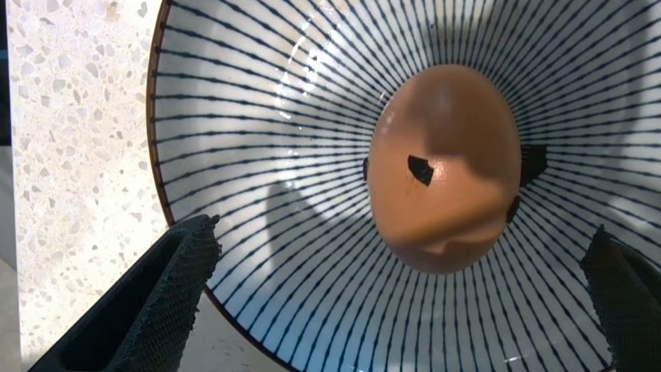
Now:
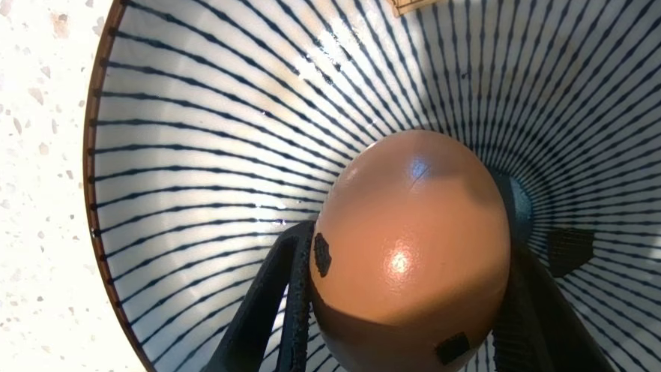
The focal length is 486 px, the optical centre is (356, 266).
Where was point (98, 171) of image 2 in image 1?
[157, 113]
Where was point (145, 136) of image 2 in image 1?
[188, 88]
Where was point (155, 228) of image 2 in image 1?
[197, 165]
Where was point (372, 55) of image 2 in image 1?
[360, 16]
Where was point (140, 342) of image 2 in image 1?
hidden
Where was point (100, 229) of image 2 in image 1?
[159, 161]
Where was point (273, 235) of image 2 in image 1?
[290, 170]
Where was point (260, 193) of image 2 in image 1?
[278, 135]
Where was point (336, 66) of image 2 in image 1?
[333, 27]
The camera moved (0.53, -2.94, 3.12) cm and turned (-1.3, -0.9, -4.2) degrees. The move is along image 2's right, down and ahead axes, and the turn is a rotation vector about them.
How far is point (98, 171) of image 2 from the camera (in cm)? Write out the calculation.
Match in image 1: (157, 113)
Lens distortion: small
Without the rotation = (157, 113) rotated by (1.3, 0.9, 4.2) degrees = (176, 88)
Shift in y = 88 - 171 = -83 px
Pixels from centre = 88 - 266 = -178 px
Depth = (focal length * move down - pixels from centre * move ahead) / shift = (486 * (-2.94) - (-178) * 3.12) / (-83) = (-1428.84 - (-555.36)) / (-83) = -873.48 / (-83) = 10.5 cm
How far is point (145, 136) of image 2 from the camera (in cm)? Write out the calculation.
Match in image 1: (188, 88)
Lens distortion: small
Without the rotation = (188, 88) rotated by (1.3, 0.9, 4.2) degrees = (209, 65)
Shift in y = 65 - 136 = -71 px
Pixels from centre = 65 - 266 = -201 px
Depth = (focal length * move down - pixels from centre * move ahead) / shift = (486 * (-2.94) - (-201) * 3.12) / (-71) = (-1428.84 - (-627.12)) / (-71) = -801.72 / (-71) = 11.3 cm
